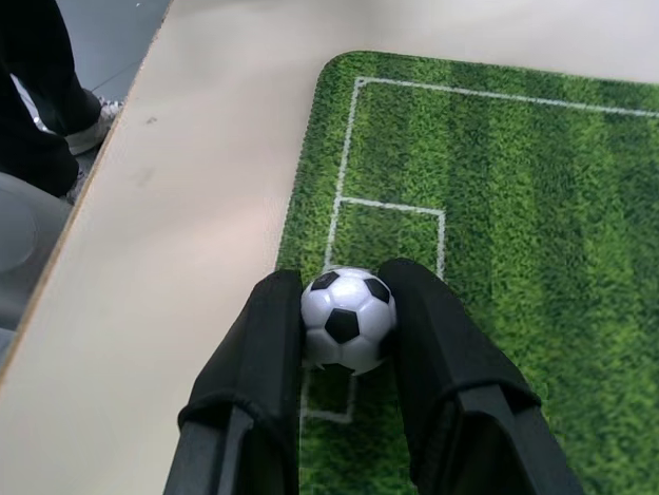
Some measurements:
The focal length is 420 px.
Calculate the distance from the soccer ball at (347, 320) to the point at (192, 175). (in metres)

About 0.076 m

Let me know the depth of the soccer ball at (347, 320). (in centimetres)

About 8.0 cm

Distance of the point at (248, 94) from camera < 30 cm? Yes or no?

Yes

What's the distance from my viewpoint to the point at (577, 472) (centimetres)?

About 8.9 cm

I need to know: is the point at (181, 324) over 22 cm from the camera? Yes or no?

No

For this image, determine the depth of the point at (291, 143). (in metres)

About 0.133 m

